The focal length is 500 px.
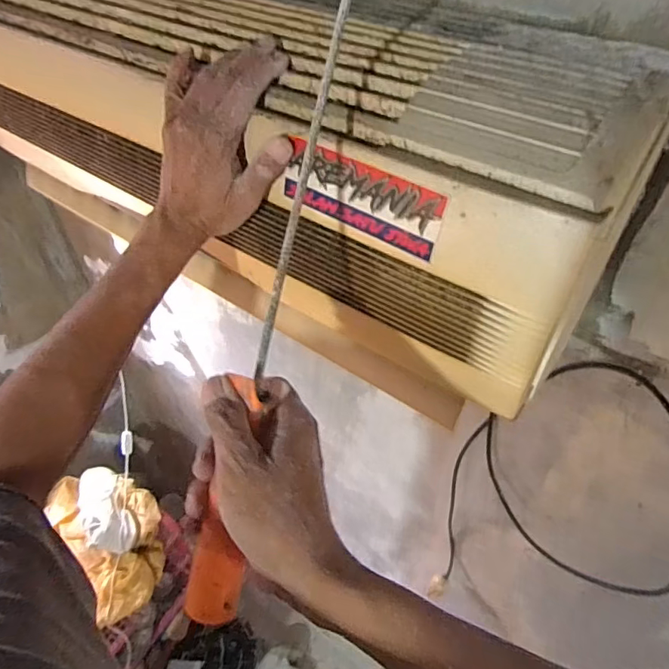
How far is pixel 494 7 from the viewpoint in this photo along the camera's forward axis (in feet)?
1.336

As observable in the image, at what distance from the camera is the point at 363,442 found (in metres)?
0.963

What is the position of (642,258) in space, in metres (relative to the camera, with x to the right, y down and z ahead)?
(0.274, -0.068, 0.444)

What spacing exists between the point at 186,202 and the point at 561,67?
27.5cm

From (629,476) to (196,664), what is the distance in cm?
181.4

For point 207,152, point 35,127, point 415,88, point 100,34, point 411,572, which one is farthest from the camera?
point 411,572

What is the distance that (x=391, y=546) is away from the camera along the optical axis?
3.874 ft

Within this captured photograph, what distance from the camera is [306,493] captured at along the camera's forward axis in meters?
0.248

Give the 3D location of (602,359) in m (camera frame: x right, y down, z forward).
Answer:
(0.284, 0.026, 0.526)

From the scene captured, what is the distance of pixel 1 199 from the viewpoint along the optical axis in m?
1.208

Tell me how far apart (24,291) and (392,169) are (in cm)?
135.8

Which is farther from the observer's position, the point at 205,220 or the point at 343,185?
the point at 205,220

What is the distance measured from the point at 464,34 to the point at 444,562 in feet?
3.157

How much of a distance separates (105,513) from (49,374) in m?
1.156

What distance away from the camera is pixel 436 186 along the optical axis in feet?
0.972

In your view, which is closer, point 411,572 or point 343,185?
point 343,185

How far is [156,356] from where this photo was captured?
1393mm

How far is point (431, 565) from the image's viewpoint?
108.5cm

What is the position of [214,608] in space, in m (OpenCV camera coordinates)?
(-0.067, 0.153, 0.278)

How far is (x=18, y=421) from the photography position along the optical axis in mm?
329

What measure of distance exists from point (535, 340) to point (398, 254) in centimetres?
10.3

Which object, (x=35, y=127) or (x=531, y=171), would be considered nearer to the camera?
(x=531, y=171)

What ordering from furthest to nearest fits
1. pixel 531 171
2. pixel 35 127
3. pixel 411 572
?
pixel 411 572
pixel 35 127
pixel 531 171
